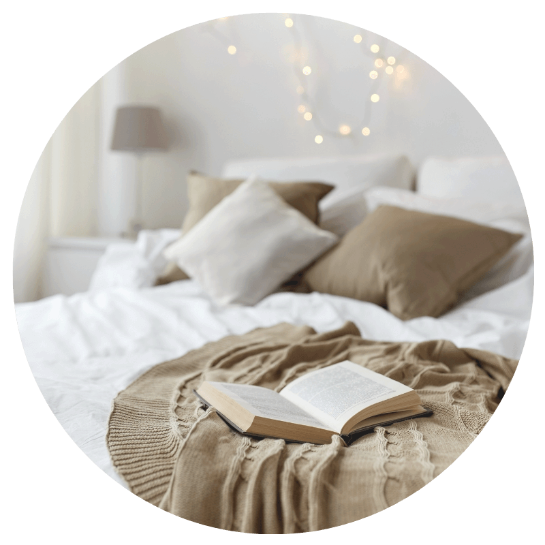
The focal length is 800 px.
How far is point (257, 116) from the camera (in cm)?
270.7
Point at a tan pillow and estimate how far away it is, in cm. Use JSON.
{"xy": [409, 261], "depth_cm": 174.3}
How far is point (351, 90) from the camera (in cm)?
251.2
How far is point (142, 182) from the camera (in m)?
2.935
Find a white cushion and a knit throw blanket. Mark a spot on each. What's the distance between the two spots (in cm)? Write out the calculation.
White cushion: pixel (330, 172), depth ≈ 237.4 cm
Knit throw blanket: pixel (280, 469), depth ≈ 104.4 cm
Gap in the image plane ≈ 57.6 cm
Depth gap = 237.4 - 104.4 = 133.0 cm
Straight-line distance = sqrt(gap in the image plane^2 + depth gap^2) = sqrt(57.6^2 + 133.0^2) = 144.9 cm
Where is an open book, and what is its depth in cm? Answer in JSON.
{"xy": [316, 405], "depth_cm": 118.3}
